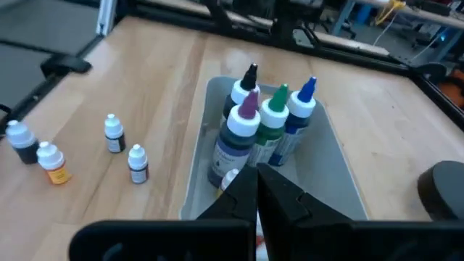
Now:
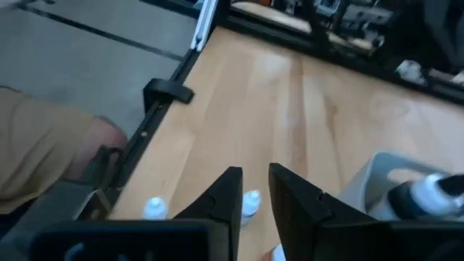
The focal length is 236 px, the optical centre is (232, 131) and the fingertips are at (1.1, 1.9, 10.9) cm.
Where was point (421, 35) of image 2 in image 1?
out of view
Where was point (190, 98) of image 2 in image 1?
[86, 69]
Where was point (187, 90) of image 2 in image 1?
[85, 63]
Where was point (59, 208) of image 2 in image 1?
out of view
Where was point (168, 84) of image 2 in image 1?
[66, 59]
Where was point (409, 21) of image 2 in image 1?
out of view
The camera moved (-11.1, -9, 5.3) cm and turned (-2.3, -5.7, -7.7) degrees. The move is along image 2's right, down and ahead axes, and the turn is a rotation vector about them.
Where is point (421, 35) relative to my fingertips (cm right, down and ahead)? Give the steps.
Same point in image 1: out of view, so can't triangulate
Depth by eye ~ 20.9 cm
Right of the camera ~ 16.9 cm
Down from the camera ~ -8.6 cm
From the fingertips = (right, down, depth) - fingertips = (16.9, -8.6, 20.9) - (1.1, 1.9, 10.9) = (15.8, -10.5, 10.0) cm
Between the fingers? no
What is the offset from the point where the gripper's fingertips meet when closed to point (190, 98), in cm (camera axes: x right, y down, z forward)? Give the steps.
Same point in image 1: (86, 69)
Lens distortion: small
Corrected for the turn = (86, 69) rotated by (2.3, 5.7, 7.7) degrees = (125, 45)
Parallax in x = 125 - 190 = -65 px
Pixels from centre = 125 - 232 = -107 px
Depth = (focal length * move right - pixels from centre * move ahead) / parallax = (236 * (-11.1) - (-107) * 5.3) / (-65) = (-2619.6 - (-567.1)) / (-65) = -2052.5 / (-65) = 31.6 cm
Right of the camera = (x - centre x) * depth / focal length = (190 - 232) * 31.6 / 236 = -5.6 cm
Down from the camera = (y - centre y) * depth / focal length = (98 - 131) * 31.6 / 236 = -4.4 cm
From the fingertips = (right, down, depth) - fingertips = (-5.6, -4.4, 31.6) - (1.1, 1.9, 10.9) = (-6.7, -6.3, 20.7) cm
Between the fingers? no
